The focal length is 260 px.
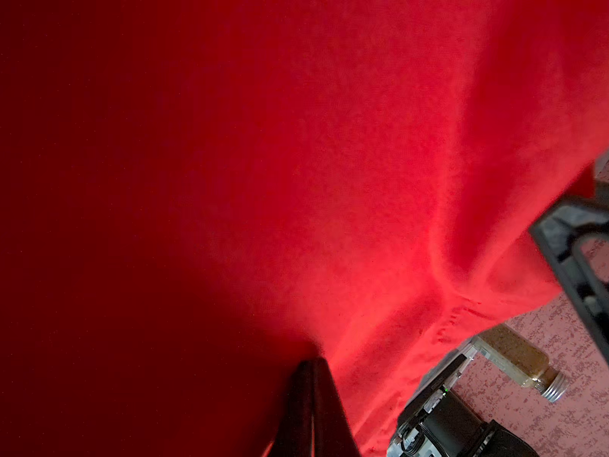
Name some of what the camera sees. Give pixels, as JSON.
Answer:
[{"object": "red fabric", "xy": [385, 198]}]

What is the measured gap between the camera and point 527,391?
539 mm

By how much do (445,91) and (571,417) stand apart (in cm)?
75.4

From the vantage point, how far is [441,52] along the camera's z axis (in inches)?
2.33

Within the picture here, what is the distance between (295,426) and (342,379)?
2.32 inches

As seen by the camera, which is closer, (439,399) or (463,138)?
(463,138)

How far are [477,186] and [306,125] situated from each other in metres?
0.059

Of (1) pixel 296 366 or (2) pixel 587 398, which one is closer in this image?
(1) pixel 296 366

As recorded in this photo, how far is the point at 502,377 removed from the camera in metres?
0.572

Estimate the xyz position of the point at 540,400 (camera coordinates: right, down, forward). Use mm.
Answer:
(498, 339, 524)

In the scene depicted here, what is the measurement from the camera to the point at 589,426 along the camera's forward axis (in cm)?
47.0

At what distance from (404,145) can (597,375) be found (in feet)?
2.287

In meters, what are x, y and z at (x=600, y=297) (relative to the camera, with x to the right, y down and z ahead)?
(0.097, 0.021, 0.080)

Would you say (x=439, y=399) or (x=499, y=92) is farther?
(x=439, y=399)

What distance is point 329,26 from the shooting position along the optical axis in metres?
0.051

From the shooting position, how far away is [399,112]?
0.208 ft

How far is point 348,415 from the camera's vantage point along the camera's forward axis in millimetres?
128

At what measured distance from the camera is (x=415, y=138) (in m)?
0.068
